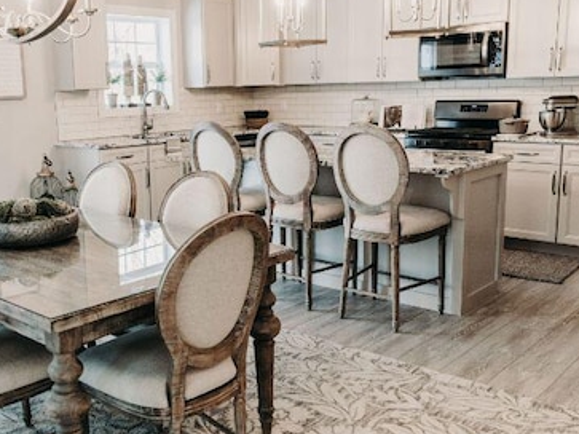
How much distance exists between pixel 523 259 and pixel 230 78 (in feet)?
11.0

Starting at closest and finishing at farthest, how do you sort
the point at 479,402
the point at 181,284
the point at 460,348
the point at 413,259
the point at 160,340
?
the point at 181,284, the point at 160,340, the point at 479,402, the point at 460,348, the point at 413,259

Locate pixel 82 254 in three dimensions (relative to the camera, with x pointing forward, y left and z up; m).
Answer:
(2.52, 0.80, -0.14)

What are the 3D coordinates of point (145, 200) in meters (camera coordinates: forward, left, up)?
(5.82, 1.26, 0.15)

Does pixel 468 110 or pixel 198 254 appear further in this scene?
pixel 468 110

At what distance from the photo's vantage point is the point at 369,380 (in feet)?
10.5

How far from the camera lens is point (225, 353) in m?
2.11

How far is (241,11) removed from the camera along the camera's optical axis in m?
6.83

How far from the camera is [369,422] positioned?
283cm

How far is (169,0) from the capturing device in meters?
6.55

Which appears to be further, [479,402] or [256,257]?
[479,402]

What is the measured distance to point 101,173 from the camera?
11.4 ft

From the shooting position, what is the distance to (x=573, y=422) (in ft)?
9.39

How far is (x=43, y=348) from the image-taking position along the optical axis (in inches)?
87.5

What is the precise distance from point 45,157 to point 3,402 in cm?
391

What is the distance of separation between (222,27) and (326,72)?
3.75ft

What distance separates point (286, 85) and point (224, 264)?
18.4 ft

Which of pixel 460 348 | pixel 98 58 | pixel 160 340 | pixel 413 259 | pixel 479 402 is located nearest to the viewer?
pixel 160 340

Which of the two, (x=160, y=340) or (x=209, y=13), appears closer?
(x=160, y=340)

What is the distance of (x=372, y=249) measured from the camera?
14.3 feet

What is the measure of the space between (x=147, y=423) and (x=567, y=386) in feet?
6.21

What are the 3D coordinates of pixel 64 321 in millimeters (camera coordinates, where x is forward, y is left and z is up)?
(1832, 628, -292)

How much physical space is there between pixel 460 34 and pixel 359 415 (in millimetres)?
4052
